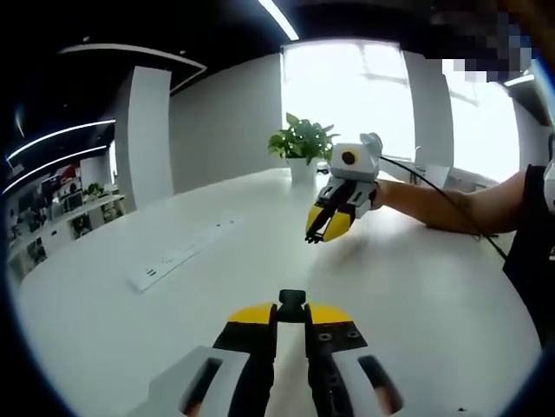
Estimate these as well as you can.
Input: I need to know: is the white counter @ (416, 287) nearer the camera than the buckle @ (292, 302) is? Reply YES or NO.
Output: NO.
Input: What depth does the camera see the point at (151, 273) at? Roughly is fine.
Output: The point at (151, 273) sits about 24 cm away.
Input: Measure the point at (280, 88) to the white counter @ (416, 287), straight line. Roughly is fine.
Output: It comes to 261 cm.
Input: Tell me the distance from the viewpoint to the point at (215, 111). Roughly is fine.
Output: The point at (215, 111) sits about 229 cm away.
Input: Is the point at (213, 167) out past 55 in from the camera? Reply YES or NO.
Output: YES.
